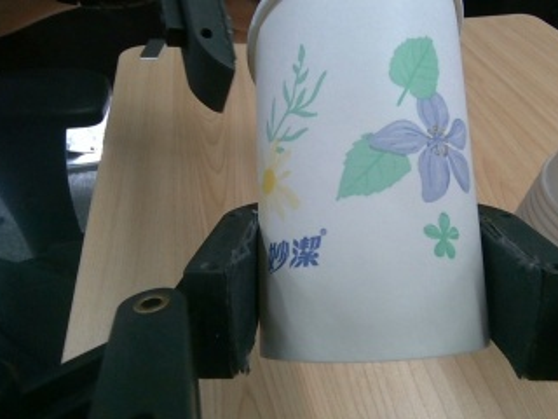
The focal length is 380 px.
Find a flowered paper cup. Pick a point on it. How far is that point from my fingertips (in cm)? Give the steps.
Where the fingertips would meet: pixel (362, 231), depth ≈ 11.2 cm
Flowered paper cup: pixel (372, 287), depth ≈ 7.5 cm
Forward = object depth - fingertip depth = 7.5 - 11.2 = -3.7 cm
Right of the fingertips ≈ -0.1 cm
Down from the fingertips ≈ 0.9 cm
Distance = √(forward² + right² + down²) = √((-3.7)² + (-0.1)² + 0.9²) = 3.8 cm
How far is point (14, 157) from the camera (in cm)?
40.0
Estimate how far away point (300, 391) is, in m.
0.21
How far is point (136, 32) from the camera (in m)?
1.09
